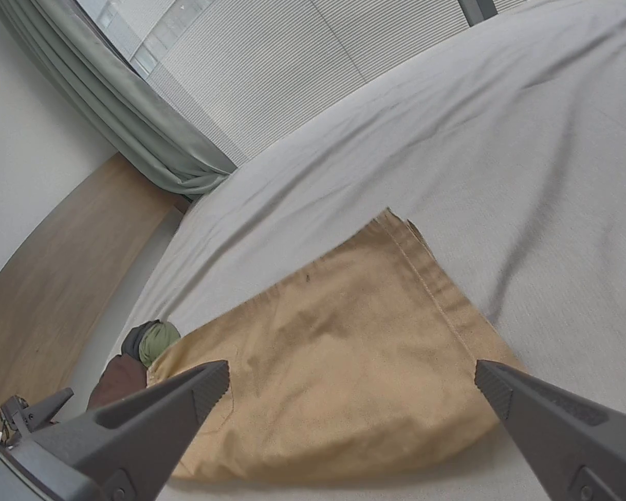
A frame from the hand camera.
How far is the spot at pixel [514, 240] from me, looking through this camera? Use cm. 19.2 cm from the camera.
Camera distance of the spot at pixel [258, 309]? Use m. About 0.357 m from the camera.
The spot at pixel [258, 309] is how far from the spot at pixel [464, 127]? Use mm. Estimated: 398 mm.
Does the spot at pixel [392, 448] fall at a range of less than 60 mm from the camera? no
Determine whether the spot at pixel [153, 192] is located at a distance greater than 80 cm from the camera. yes
